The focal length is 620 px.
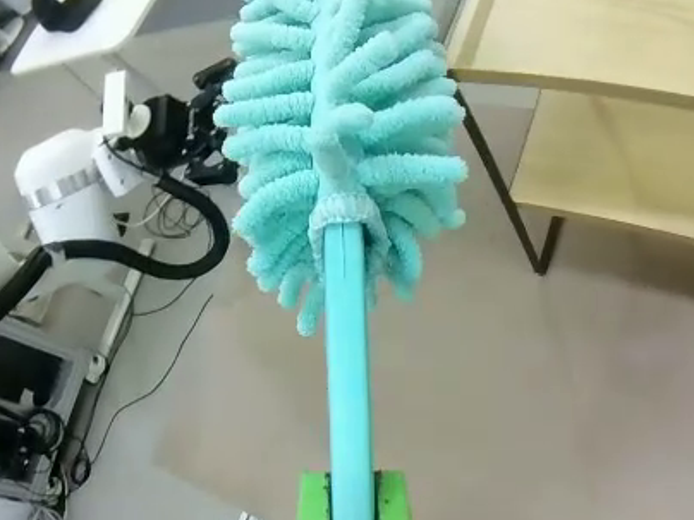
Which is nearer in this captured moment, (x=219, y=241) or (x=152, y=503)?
(x=219, y=241)

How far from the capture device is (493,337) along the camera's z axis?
2.188ft

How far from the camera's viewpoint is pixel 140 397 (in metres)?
2.003

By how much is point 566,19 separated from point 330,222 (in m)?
0.313

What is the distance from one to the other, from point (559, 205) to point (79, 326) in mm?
2145

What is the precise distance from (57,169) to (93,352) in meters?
1.602

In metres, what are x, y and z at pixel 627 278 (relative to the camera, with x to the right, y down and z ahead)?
(0.303, 0.015, 0.623)

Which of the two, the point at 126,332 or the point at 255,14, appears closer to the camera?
the point at 255,14

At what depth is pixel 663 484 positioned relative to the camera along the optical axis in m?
0.523

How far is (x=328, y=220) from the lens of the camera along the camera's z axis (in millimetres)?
140

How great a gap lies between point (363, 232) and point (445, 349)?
0.564 metres

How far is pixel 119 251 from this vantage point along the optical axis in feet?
2.306

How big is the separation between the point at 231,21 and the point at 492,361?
244.2 cm

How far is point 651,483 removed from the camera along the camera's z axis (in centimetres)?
52.8

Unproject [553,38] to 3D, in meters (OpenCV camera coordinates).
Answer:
(0.133, -0.145, 0.369)

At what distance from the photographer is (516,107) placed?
774 mm

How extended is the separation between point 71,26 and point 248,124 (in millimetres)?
1630

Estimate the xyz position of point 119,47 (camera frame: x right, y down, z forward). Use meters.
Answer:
(-0.532, -0.518, 1.354)

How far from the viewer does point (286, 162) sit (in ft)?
0.489

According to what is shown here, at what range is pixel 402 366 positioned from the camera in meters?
0.702

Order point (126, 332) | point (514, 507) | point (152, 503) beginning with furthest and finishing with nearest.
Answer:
point (126, 332) > point (152, 503) > point (514, 507)

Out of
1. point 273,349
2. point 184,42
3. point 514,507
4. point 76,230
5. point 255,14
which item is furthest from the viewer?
point 184,42

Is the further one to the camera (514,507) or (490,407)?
(490,407)
